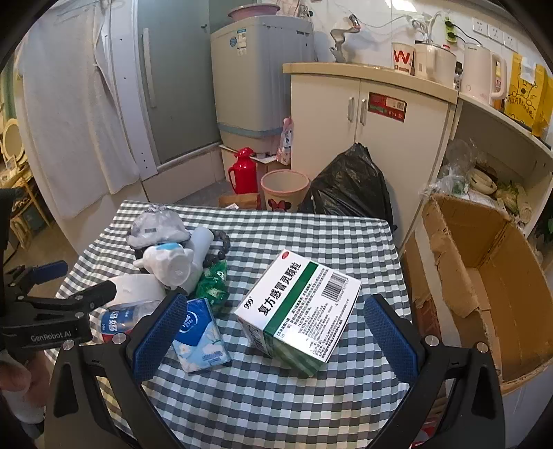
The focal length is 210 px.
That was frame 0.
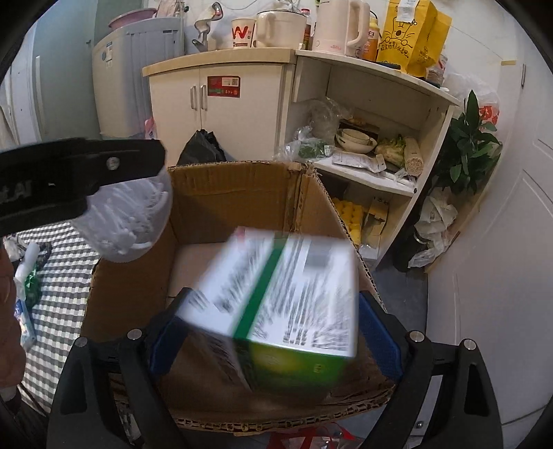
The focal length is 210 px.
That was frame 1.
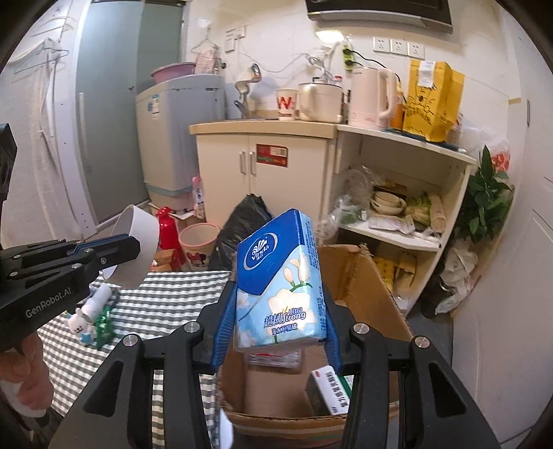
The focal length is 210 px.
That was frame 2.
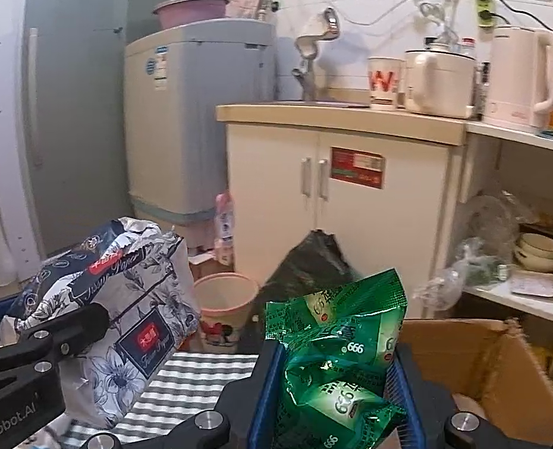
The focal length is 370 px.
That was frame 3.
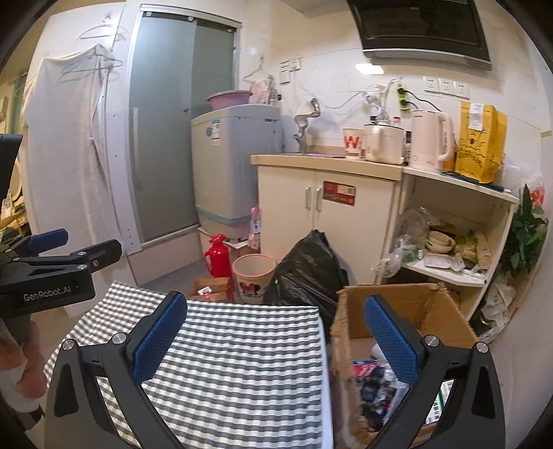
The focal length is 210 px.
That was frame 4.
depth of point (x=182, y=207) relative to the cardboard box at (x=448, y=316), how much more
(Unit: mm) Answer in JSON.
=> {"answer_mm": 1135}
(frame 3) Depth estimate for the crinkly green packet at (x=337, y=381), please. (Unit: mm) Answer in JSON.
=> {"answer_mm": 98}
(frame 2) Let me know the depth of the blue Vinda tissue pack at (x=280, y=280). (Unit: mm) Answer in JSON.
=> {"answer_mm": 100}
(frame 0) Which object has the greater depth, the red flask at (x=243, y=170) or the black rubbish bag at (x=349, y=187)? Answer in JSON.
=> {"answer": "red flask"}
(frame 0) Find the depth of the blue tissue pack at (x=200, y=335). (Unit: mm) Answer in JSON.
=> {"answer_mm": 189}
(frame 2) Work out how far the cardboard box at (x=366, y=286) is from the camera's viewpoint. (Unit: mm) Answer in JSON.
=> {"answer_mm": 339}
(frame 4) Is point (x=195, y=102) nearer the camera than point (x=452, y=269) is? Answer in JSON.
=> {"answer": false}
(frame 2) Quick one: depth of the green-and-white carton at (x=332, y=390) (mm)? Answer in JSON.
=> {"answer_mm": 199}
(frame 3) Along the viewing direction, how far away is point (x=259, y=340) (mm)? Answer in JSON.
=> {"answer_mm": 939}
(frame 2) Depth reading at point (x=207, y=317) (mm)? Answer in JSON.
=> {"answer_mm": 85}
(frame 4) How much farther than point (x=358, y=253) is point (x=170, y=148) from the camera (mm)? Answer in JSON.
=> {"answer_mm": 392}
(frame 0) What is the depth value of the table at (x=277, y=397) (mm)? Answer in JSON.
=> {"answer_mm": 166}
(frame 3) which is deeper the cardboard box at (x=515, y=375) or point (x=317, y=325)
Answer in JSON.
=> {"answer": "cardboard box at (x=515, y=375)"}
